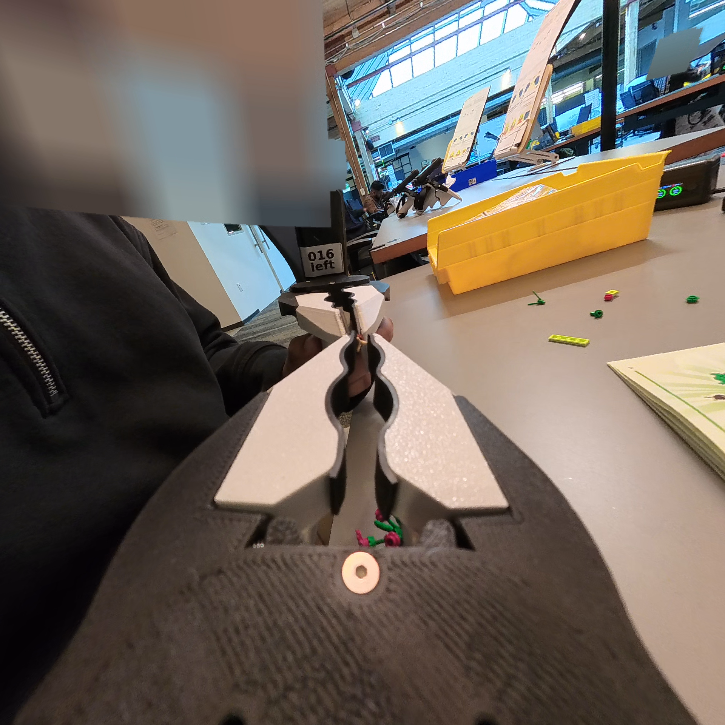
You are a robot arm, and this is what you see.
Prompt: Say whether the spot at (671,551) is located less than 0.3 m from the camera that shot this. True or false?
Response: True

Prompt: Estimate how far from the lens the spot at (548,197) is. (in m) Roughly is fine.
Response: I'd estimate 0.40 m.

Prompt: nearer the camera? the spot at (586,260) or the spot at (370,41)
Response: Going with the spot at (586,260).

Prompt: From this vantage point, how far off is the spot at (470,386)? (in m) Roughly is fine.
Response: About 0.28 m.

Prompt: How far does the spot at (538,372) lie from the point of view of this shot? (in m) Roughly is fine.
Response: Looks like 0.26 m.

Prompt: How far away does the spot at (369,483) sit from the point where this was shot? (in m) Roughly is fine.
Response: Estimated at 0.22 m.

